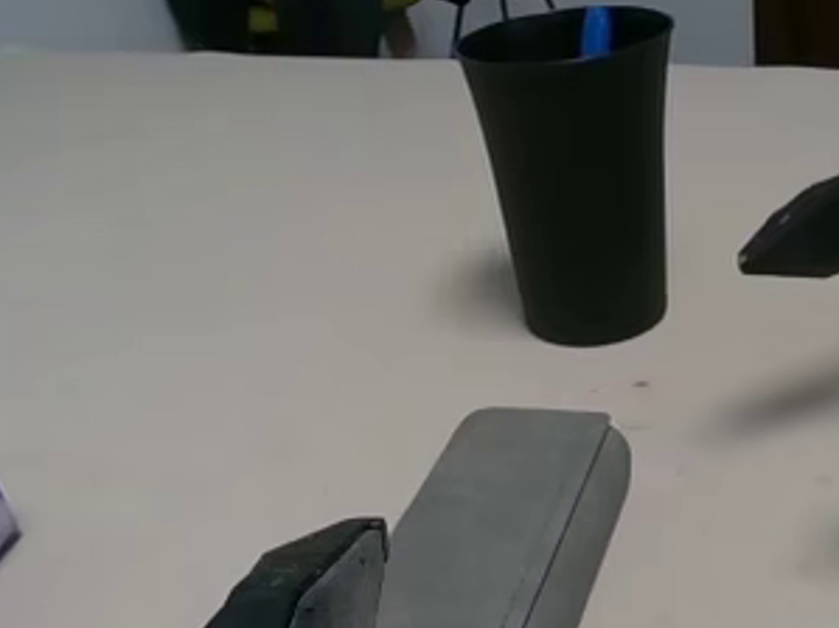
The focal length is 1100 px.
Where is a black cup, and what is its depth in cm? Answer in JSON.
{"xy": [571, 121], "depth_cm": 37.8}
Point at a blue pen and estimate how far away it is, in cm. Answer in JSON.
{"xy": [596, 29], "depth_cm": 42.3}
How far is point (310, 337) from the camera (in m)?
0.472
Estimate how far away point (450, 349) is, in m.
0.447
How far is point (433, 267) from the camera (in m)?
0.518
